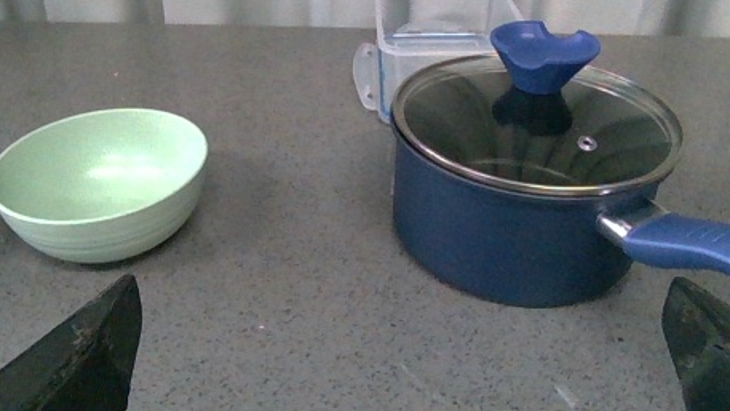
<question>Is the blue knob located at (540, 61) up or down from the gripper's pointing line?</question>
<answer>Down</answer>
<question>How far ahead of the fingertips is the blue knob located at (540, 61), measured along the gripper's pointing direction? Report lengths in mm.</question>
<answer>256 millimeters</answer>
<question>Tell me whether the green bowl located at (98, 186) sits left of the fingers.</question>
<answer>Yes</answer>
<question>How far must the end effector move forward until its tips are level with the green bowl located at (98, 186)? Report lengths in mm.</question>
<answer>306 millimeters</answer>
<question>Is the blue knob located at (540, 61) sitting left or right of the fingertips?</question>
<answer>Right</answer>
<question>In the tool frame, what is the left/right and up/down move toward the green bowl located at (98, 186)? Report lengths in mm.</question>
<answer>Left by 182 millimeters; down by 182 millimeters</answer>
